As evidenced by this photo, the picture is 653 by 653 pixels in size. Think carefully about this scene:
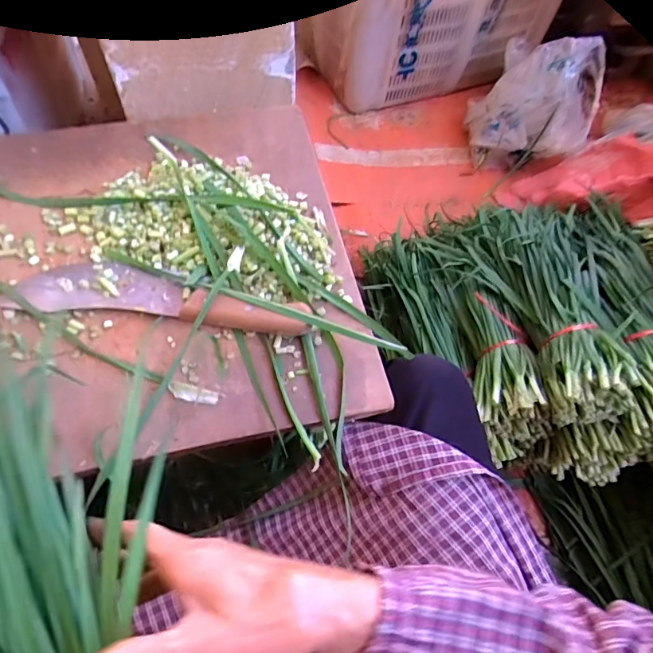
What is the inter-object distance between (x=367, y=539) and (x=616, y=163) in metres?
1.051

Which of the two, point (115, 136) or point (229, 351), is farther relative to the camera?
point (115, 136)

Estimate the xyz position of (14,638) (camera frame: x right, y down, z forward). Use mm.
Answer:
(-147, 147, 218)

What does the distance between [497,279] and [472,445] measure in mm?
365

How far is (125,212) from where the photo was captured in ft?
1.649

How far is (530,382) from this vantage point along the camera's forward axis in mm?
598

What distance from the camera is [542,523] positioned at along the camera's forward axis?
28.50 inches

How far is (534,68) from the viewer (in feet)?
3.298

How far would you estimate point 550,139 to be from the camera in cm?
99.1

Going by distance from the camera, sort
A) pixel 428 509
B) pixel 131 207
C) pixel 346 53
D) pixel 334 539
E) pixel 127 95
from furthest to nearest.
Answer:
1. pixel 346 53
2. pixel 127 95
3. pixel 131 207
4. pixel 334 539
5. pixel 428 509

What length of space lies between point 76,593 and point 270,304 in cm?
25.6

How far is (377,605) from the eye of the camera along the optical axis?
0.239 meters

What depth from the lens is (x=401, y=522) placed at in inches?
15.50

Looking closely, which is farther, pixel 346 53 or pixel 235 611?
pixel 346 53

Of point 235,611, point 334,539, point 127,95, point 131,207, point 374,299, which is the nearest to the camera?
point 235,611

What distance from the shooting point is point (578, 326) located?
599 mm

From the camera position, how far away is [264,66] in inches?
26.65

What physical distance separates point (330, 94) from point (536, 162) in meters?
0.557

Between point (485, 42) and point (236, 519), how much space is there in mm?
1189

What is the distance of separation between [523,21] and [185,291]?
111.9 cm

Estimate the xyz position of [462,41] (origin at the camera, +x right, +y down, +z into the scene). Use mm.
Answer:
(322, -676, 1095)

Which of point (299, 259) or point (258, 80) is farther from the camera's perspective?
point (258, 80)

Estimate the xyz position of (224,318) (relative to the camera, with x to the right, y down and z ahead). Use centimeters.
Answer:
(-9.5, -0.7, 43.4)
